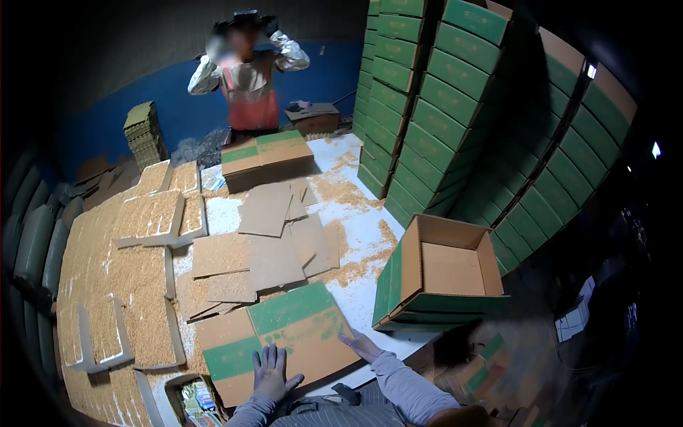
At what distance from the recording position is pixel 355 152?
4.031 feet

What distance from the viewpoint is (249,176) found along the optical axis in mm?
921

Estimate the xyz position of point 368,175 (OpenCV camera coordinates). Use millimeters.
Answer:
(169, -162, 1006)

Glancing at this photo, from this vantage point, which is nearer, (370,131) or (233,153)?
(370,131)

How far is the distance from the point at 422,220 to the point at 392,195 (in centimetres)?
43.1

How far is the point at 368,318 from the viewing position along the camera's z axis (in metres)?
0.65

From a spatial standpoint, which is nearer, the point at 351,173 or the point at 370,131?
the point at 370,131

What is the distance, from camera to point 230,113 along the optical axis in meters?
0.96

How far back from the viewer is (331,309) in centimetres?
58.4

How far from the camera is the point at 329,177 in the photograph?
1085 mm

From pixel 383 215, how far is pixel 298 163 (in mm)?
464

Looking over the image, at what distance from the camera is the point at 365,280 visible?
0.74 metres

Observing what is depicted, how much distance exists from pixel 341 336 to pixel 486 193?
724 mm

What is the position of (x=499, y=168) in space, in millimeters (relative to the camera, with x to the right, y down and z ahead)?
(603, -151, 605)

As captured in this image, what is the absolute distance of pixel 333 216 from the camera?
92.1 centimetres

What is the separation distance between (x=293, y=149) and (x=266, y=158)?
0.14 meters

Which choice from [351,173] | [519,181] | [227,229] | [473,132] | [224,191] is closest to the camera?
[473,132]

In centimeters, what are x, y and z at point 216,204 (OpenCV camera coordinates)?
(-53.9, -2.5, 91.7)

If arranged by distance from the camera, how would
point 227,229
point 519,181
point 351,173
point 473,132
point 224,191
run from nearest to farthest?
1. point 473,132
2. point 519,181
3. point 227,229
4. point 224,191
5. point 351,173

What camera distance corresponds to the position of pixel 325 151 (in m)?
1.23

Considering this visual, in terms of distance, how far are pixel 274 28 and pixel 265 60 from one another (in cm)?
21.3

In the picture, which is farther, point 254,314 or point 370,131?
point 370,131

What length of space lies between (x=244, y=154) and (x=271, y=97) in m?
0.35
